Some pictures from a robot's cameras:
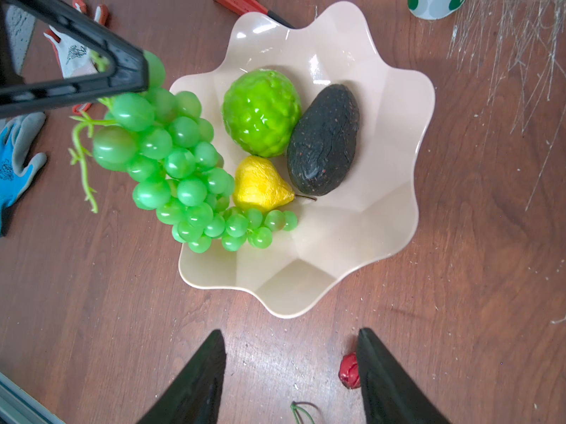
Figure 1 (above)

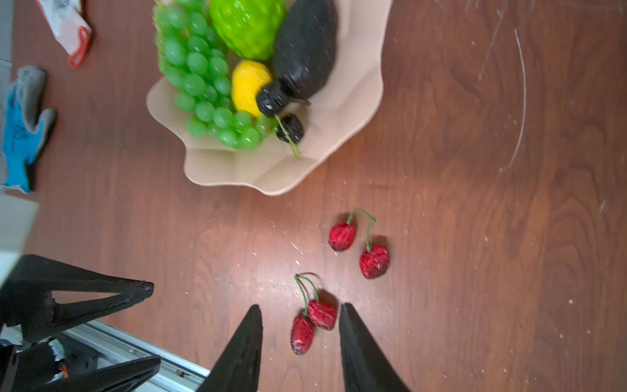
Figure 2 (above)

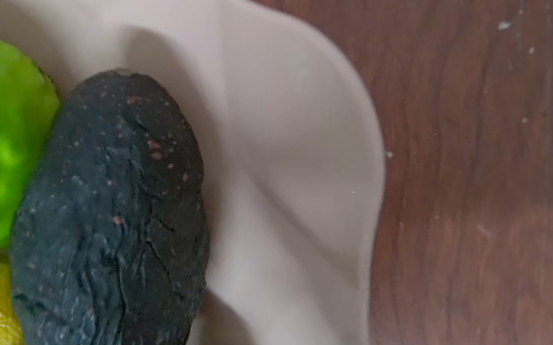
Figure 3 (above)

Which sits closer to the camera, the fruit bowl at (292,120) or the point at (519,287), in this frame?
the fruit bowl at (292,120)
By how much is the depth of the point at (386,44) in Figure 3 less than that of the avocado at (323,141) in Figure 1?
3.4 cm
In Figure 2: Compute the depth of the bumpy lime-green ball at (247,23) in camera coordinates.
20.0 cm
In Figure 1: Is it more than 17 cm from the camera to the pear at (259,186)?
yes
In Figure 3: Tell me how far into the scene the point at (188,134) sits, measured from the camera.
12.6 cm
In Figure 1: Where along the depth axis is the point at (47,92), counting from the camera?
11.9 cm
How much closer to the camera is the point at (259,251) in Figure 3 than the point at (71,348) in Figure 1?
21.8 cm
